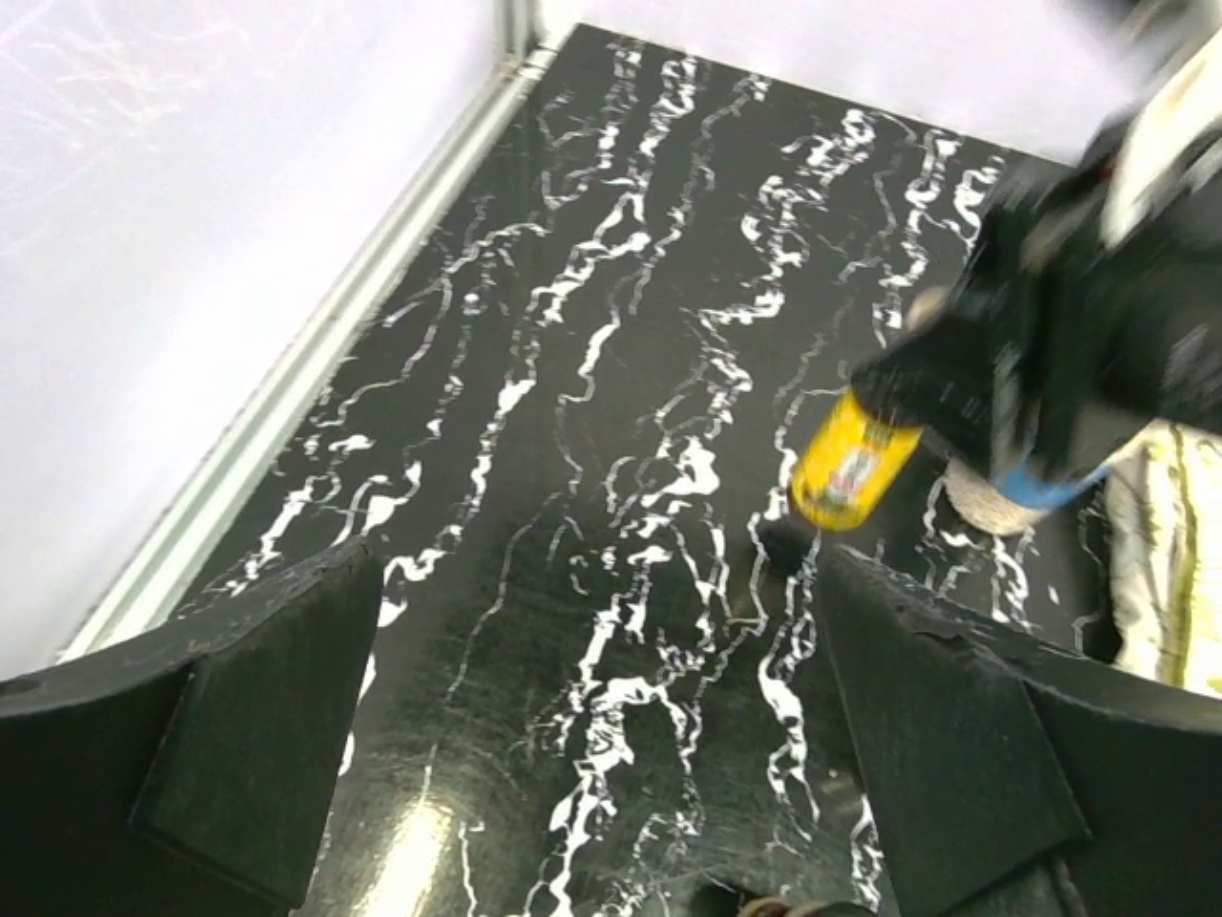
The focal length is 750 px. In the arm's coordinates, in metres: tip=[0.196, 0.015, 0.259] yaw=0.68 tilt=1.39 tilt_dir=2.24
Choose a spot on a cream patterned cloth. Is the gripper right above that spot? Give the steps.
Cream patterned cloth: at (1165, 491)
Spot straight below the gripper: (575, 758)
Offset right in the picture ≈ 0.332 m
Offset up in the picture ≈ 0.142 m
Picture right, in the arm's axes = (cos(yaw), sin(yaw)) = (cos(0.68), sin(0.68)) = (0.778, 0.629)
Picture up, in the arm's axes = (-sin(yaw), cos(yaw)) = (-0.629, 0.778)
Move = offset right · picture right + offset up · picture up = 0.332 · (0.778, 0.629) + 0.142 · (-0.629, 0.778) = (0.169, 0.319) m
Goal = tip + move = (0.196, 0.015) + (0.169, 0.319) = (0.365, 0.334) m
Distance to move = √(0.169² + 0.319²) = 0.361 m
Lined up (within 0.02 m)? 0.361 ≥ 0.02, so no
